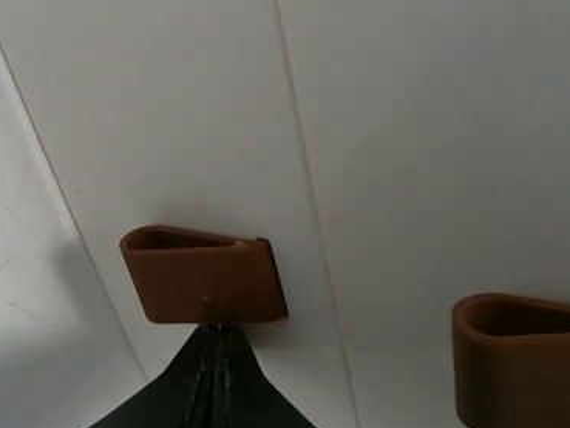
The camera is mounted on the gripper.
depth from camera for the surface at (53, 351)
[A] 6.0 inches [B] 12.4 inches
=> [A]
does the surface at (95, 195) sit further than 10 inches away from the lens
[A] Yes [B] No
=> [B]
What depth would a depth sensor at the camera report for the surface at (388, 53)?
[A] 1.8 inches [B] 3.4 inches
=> [B]
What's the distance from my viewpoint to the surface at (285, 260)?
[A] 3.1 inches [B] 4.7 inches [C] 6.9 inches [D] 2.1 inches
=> [B]
